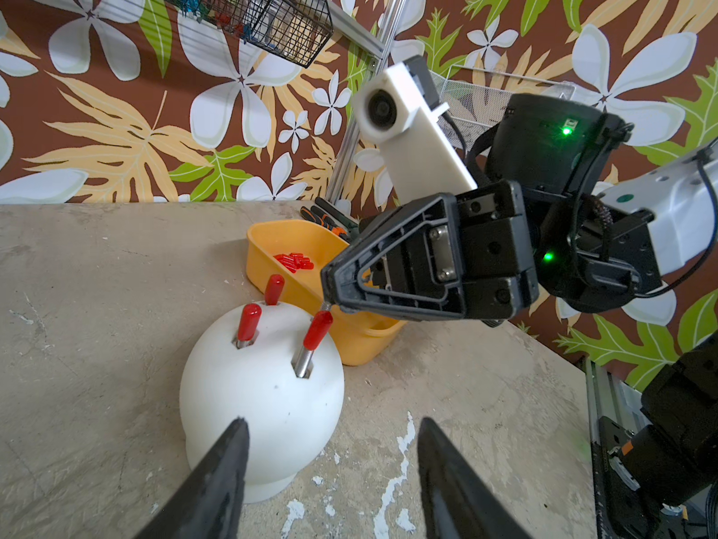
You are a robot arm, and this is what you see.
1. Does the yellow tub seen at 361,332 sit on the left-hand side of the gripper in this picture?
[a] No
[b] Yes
[a] No
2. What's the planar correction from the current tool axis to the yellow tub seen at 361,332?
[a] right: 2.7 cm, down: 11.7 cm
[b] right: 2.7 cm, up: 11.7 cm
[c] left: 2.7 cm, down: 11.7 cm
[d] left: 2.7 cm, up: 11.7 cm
[a] right: 2.7 cm, down: 11.7 cm
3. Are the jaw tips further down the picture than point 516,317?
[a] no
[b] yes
[b] yes
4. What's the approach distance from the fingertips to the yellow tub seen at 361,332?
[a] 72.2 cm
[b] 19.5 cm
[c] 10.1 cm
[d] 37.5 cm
[b] 19.5 cm
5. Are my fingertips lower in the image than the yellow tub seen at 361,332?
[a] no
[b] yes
[b] yes
